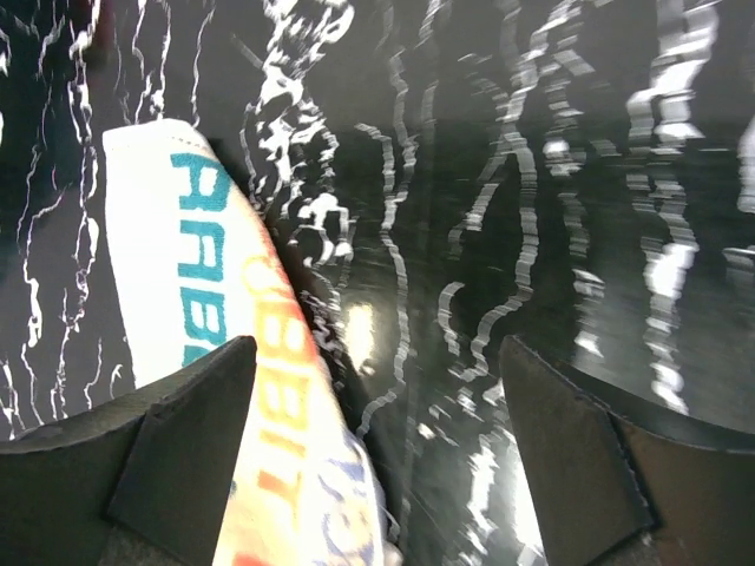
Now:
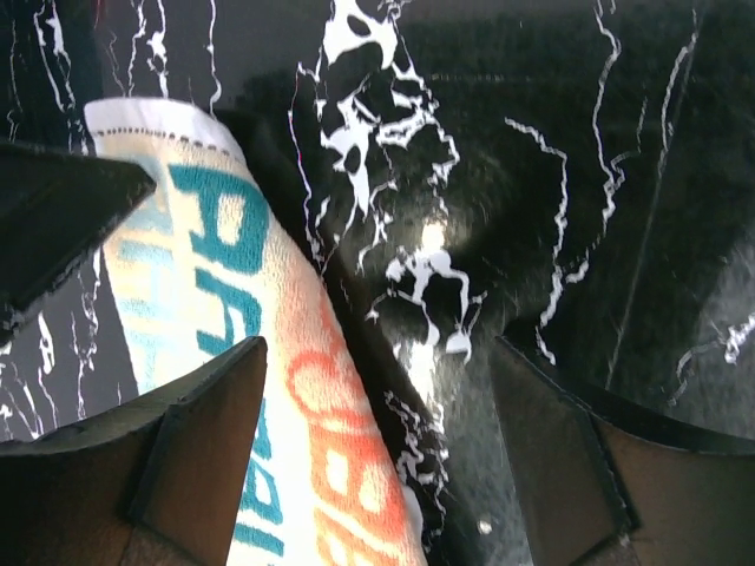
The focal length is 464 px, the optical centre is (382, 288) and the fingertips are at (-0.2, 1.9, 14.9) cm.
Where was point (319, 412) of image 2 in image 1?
[261, 291]
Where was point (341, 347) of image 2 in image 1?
[274, 254]
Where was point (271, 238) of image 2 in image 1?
[233, 192]
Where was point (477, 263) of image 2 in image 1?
[351, 200]
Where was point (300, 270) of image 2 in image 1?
[249, 210]
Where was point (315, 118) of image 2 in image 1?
[257, 132]
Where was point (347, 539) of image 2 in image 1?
[278, 378]
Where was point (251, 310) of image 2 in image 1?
[218, 233]
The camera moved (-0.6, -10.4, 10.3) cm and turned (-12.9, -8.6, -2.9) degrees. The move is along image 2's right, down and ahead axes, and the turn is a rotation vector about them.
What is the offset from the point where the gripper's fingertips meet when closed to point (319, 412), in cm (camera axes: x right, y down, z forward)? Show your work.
Match in image 1: (261, 291)
Lens distortion: small
Corrected for the turn = (261, 291) rotated by (12.9, 8.6, 2.9) degrees = (334, 182)
Shift in y = 182 - 412 = -230 px
Pixels from centre = 182 - 288 = -106 px
Depth = (focal length · move down - pixels from centre · move ahead) / shift = (464 · (-10.4) - (-106) · 10.3) / (-230) = (-4825.6 - (-1091.8)) / (-230) = -3733.8 / (-230) = 16.2 cm
Right of the camera = (x - centre x) · depth / focal length = (319 - 382) · 16.2 / 464 = -2.2 cm
Down from the camera = (y - centre y) · depth / focal length = (412 - 288) · 16.2 / 464 = 4.3 cm
Offset = (right, down, depth) - fingertips = (-2.2, 4.3, 16.2) - (-0.2, 1.9, 14.9) = (-2.0, 2.4, 1.3) cm
Would the fingertips close on that exact spot? no
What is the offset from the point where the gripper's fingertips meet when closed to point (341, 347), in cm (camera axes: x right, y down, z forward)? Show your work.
Match in image 1: (274, 254)
Lens distortion: small
Corrected for the turn = (274, 254) rotated by (12.9, 8.6, 2.9) degrees = (347, 143)
Shift in y = 143 - 347 = -204 px
Pixels from centre = 143 - 288 = -145 px
Depth = (focal length · move down - pixels from centre · move ahead) / shift = (464 · (-10.4) - (-145) · 10.3) / (-204) = (-4825.6 - (-1493.5)) / (-204) = -3332.1 / (-204) = 16.3 cm
Right of the camera = (x - centre x) · depth / focal length = (341 - 382) · 16.3 / 464 = -1.4 cm
Down from the camera = (y - centre y) · depth / focal length = (347 - 288) · 16.3 / 464 = 2.1 cm
Offset = (right, down, depth) - fingertips = (-1.4, 2.1, 16.3) - (-0.2, 1.9, 14.9) = (-1.2, 0.2, 1.4) cm
Would the fingertips close on that exact spot? maybe
